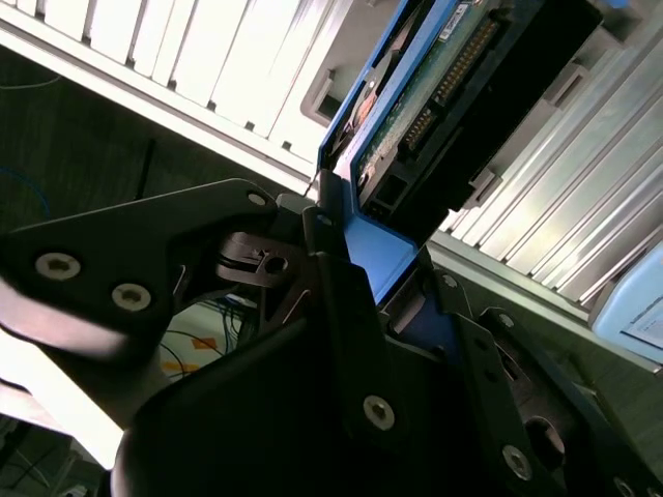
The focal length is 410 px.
Question: Relative to the camera, is the surface at (26, 165) nearer than the surface at (80, 407)?
Answer: No.

Question: So how far away from us is the surface at (509, 414) in this picture? (Unit: centimetres)
Answer: 7.8

Question: How far is it from the surface at (77, 426) over to the surface at (26, 165)? (Unit: centimetres)
Answer: 159.0

Question: How much distance separates the camera from the surface at (269, 36)? (Unit: centimetres)
Answer: 35.6

